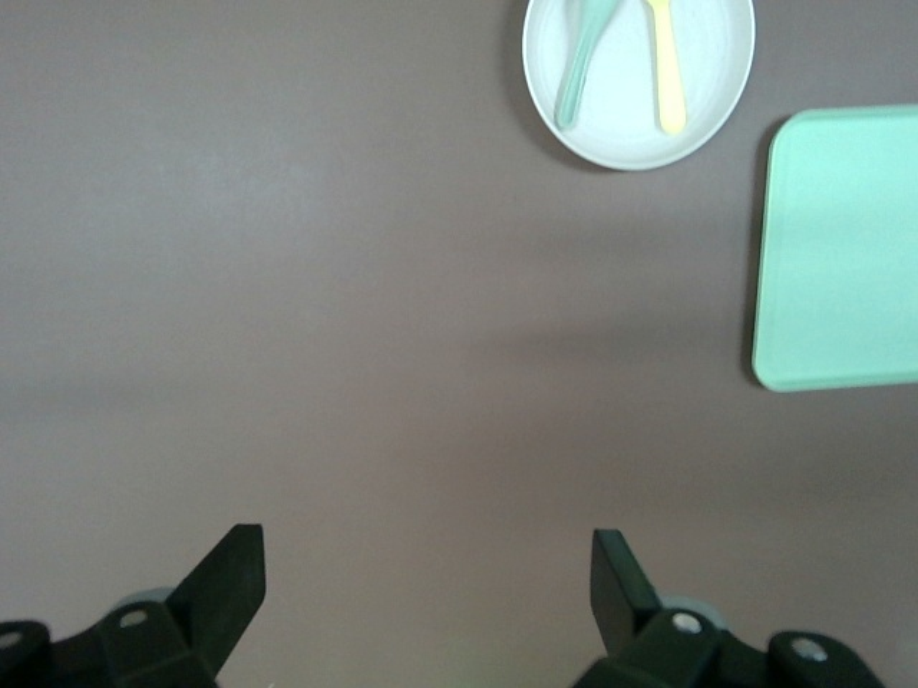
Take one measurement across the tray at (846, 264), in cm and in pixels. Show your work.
Actual span ≈ 27.1 cm
Edges: (834, 109), (834, 387)
Span in the image = 387 - 109 = 278 px
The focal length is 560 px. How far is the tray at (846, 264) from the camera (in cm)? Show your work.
Depth = focal length * actual span / span in the image = 560 * 27.1 / 278 = 54.6 cm
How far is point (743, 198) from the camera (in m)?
0.523
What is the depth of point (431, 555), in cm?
59.1
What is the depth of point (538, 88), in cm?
48.3
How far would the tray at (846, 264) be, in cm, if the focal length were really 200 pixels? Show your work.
Depth = focal length * actual span / span in the image = 200 * 27.1 / 278 = 19.5 cm
